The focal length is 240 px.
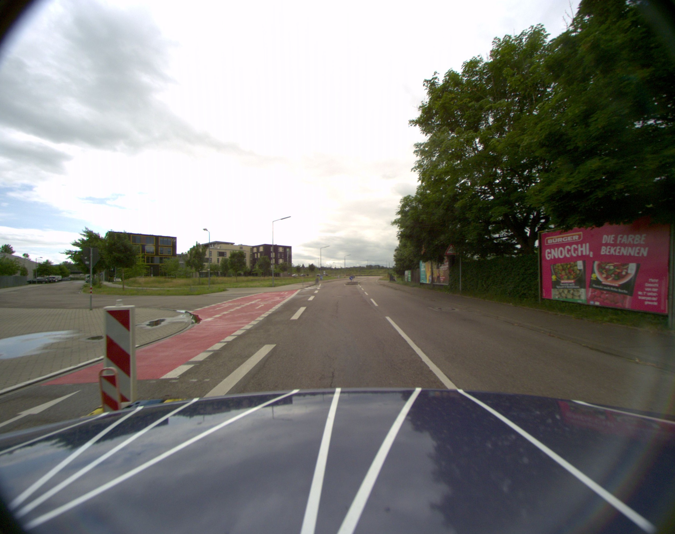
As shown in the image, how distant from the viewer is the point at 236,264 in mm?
49701

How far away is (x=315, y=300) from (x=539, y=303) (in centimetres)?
1123

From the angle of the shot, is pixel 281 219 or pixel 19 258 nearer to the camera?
pixel 281 219

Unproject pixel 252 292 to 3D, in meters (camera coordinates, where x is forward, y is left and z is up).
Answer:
(23.71, 8.67, -2.26)

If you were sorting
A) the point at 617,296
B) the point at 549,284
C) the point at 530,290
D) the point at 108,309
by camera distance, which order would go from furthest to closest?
1. the point at 108,309
2. the point at 530,290
3. the point at 549,284
4. the point at 617,296

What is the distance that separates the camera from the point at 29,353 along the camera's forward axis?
227 inches

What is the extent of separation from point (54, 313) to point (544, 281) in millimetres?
22813

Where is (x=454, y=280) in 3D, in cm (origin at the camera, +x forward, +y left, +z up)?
(1670, -814, -78)

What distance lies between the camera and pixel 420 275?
1013 inches

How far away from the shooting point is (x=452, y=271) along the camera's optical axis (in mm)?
17046

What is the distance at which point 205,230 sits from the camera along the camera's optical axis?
28888 mm

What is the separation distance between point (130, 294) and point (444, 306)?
26600 millimetres

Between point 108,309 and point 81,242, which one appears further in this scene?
point 81,242

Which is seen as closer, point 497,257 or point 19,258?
point 497,257

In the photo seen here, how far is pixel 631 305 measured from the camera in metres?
6.47

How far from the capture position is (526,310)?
920cm

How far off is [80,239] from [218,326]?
45598 millimetres

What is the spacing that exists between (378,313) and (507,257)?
30.1ft

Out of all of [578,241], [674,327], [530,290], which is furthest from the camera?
[530,290]

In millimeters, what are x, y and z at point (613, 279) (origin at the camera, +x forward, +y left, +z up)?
(6919, -8009, -291)

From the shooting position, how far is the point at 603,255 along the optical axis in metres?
7.20

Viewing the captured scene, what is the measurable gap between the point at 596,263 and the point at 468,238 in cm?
507

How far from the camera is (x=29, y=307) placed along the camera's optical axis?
14373mm
